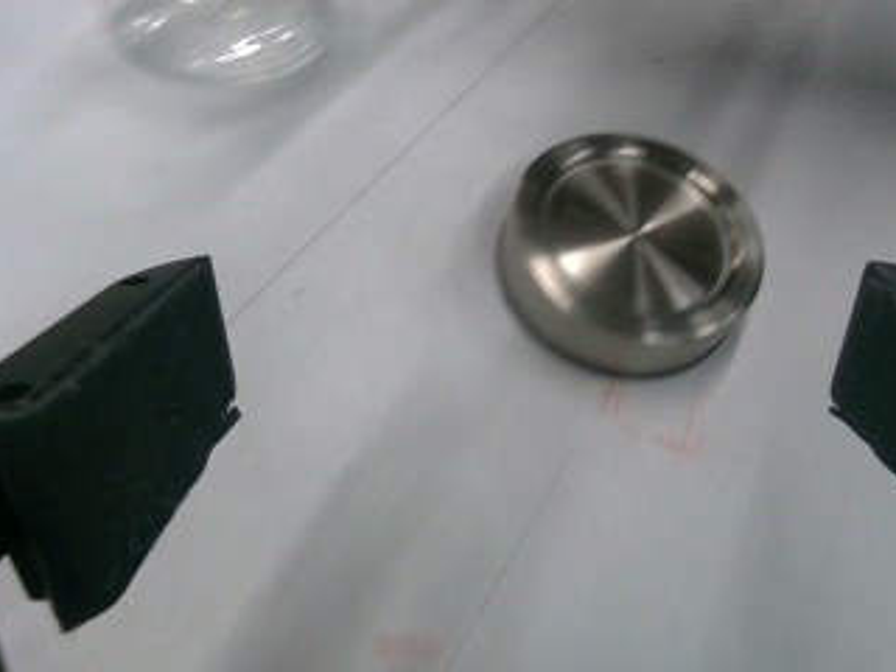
Question: Need depth of the round brushed-metal lid from the camera. Answer in m. No need to be exact. Format: JSON
Answer: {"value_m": 0.17}

Question: Is the round brushed-metal lid small enough across to fit a 0.04 metres opening? Format: JSON
Answer: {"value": false}

